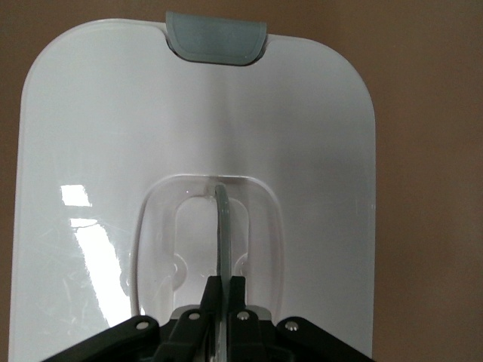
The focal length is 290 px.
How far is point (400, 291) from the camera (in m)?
0.361
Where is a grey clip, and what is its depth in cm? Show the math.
Location: (201, 39)
Edge pixels: (167, 34), (262, 46)
Size in pixels = √((262 - 167)² + (46 - 34)²) = 96 px
Physical size ≈ 6.5 cm
Distance = focal length · physical size / size in pixels = 290 · 6.5 / 96 = 19.6 cm
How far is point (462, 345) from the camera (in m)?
0.377
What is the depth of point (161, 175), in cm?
19.6
